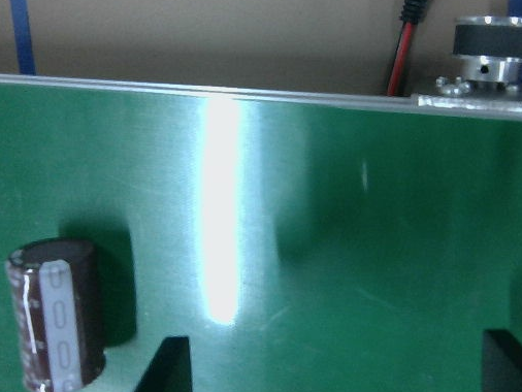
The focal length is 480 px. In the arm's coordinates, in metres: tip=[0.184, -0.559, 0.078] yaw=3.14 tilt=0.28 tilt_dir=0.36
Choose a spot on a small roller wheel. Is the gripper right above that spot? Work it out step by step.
Small roller wheel: at (495, 70)
Spot straight below the gripper: (340, 321)
Offset right in the image ≈ 0.050 m
Offset up in the image ≈ 0.089 m
Image right, in the arm's axes = (cos(yaw), sin(yaw)) = (cos(3.14), sin(3.14)) = (-1.000, 0.002)
Image up, in the arm's axes = (-sin(yaw), cos(yaw)) = (-0.002, -1.000)
Move = offset right × image right + offset up × image up = 0.050 × (-1.000, 0.002) + 0.089 × (-0.002, -1.000) = (-0.050, -0.089) m
New position = tip + move = (0.184, -0.559) + (-0.050, -0.089) = (0.134, -0.648) m
Distance to move = √((-0.050)² + (-0.089)²) = 0.102 m
Lined up (within 0.02 m)? 0.102 ≥ 0.02, so no
